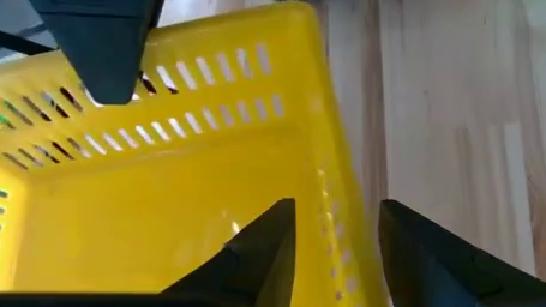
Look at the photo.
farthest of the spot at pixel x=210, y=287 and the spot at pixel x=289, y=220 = the spot at pixel x=289, y=220
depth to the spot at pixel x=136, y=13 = 11.1 centimetres
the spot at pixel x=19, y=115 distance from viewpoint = 16.0 centimetres
